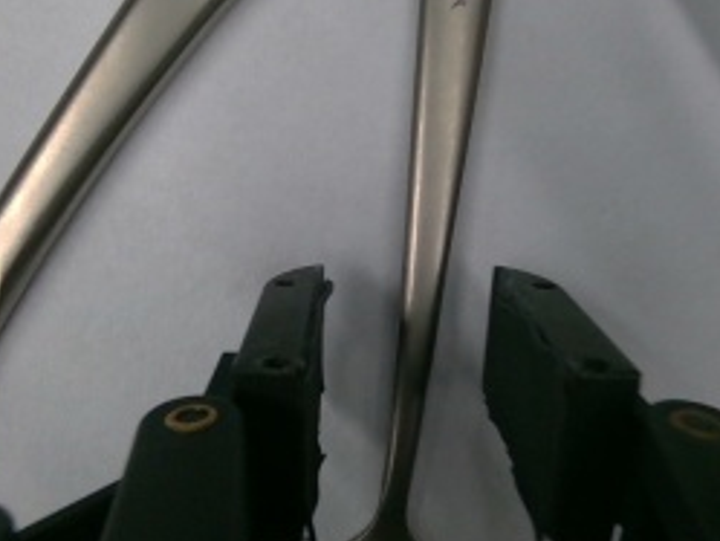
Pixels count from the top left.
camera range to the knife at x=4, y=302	110 mm.
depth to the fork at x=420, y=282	111 mm.
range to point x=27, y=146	108 mm.
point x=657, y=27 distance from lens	108 mm.
